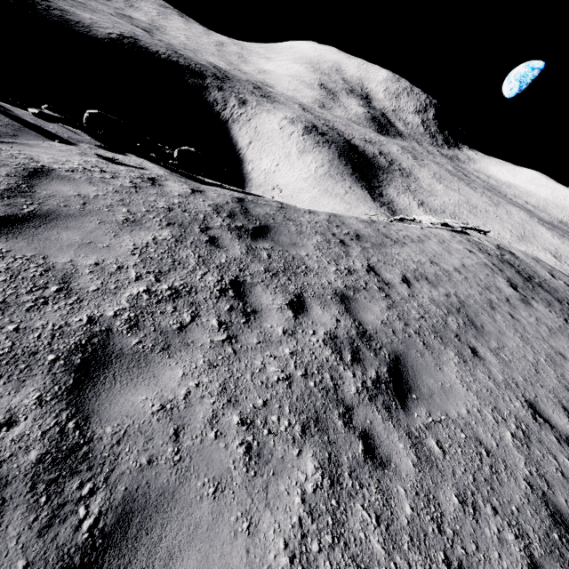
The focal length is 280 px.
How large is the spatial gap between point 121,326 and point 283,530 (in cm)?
253

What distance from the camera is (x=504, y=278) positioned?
1222 cm

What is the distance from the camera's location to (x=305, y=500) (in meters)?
2.57

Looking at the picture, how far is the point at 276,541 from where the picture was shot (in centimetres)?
225

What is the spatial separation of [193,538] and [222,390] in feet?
3.99

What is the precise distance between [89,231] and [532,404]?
8.20 m

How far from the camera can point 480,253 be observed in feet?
48.4

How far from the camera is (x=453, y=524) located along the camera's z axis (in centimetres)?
294

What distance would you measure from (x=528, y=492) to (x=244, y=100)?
94.1 metres

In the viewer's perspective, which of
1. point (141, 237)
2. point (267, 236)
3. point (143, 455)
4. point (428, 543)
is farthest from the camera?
point (267, 236)

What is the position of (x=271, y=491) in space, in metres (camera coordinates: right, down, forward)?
(-0.11, 1.83, 2.51)

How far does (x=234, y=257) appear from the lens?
5.19 meters

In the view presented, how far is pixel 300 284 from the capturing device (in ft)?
17.7

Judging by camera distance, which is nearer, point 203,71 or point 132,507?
point 132,507

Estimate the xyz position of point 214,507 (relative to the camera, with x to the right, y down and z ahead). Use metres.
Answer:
(-0.56, 1.78, 2.27)

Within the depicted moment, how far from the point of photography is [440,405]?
4.27 metres

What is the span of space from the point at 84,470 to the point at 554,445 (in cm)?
648

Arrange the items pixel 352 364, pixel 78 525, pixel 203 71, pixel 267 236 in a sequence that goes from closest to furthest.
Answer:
1. pixel 78 525
2. pixel 352 364
3. pixel 267 236
4. pixel 203 71

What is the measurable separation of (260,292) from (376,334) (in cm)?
219

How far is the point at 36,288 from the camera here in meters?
3.14

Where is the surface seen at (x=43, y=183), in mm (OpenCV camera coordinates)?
(-3947, -1650, 4652)

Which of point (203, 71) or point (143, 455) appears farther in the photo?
point (203, 71)

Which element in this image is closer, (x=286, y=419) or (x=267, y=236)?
(x=286, y=419)
